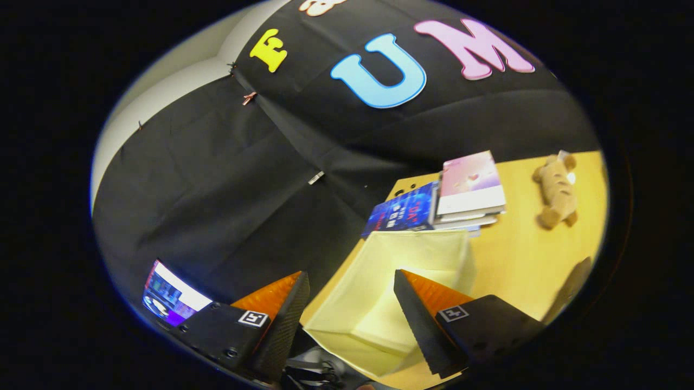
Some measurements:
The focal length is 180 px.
### Please tell me the depth of the blue book located at (404,211) as seen from the camera.
52.1cm

### Where along the depth axis is point (207,266), counting from the camera?
57.3cm

### Determine whether point (380,322) is positioned farther from the camera than point (414,219).
No

### Determine the additional camera distance of point (302,186) over point (499,153).
48.0cm

### Determine whether point (222,272) or point (234,143) is closer to the camera.
Point (222,272)

### What is the true 3D distance from the blue book located at (404,211) to point (222,272)?
85.2cm

